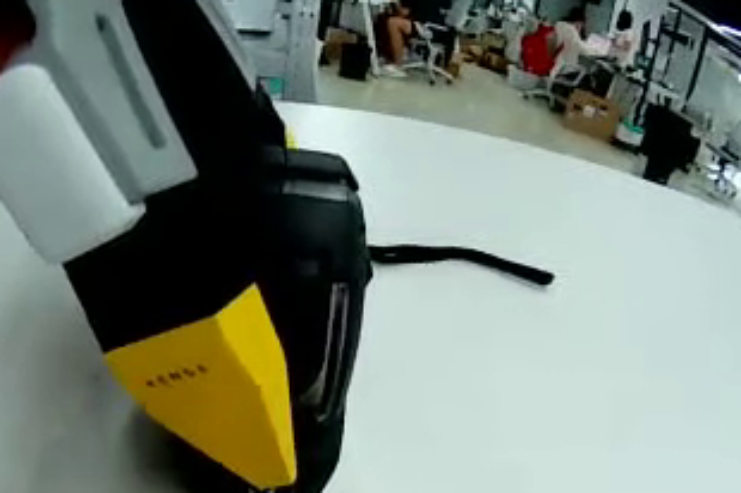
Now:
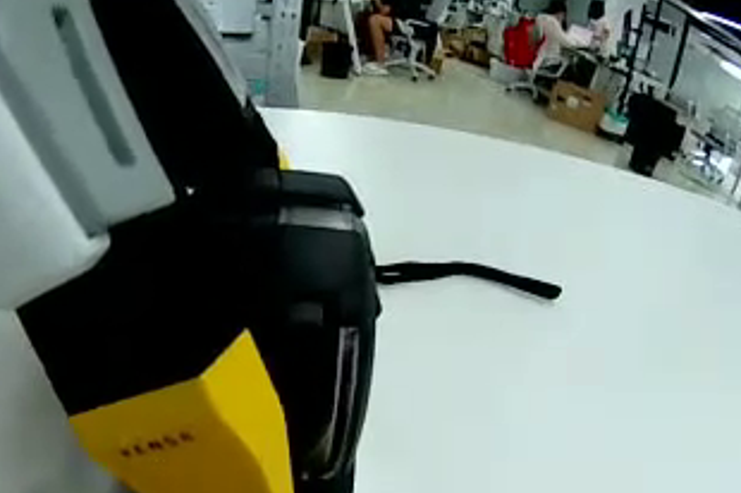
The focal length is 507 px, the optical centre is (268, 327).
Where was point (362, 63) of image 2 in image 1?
[380, 65]
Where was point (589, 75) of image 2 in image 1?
[606, 84]
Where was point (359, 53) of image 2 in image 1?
[377, 55]
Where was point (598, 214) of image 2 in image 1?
[606, 218]
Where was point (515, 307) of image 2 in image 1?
[512, 293]
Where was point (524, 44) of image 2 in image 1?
[542, 51]
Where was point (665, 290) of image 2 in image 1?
[669, 294]
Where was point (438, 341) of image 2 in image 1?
[436, 323]
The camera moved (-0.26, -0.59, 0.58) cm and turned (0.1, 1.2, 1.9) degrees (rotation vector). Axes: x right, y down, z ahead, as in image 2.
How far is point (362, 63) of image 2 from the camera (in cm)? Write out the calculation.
Same point in image 1: (380, 65)
Lens distortion: too large to triangulate
Estimated depth ~ 382.5 cm
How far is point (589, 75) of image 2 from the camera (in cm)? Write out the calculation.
Same point in image 1: (606, 84)
Lens distortion: too large to triangulate
Estimated depth ~ 363.5 cm
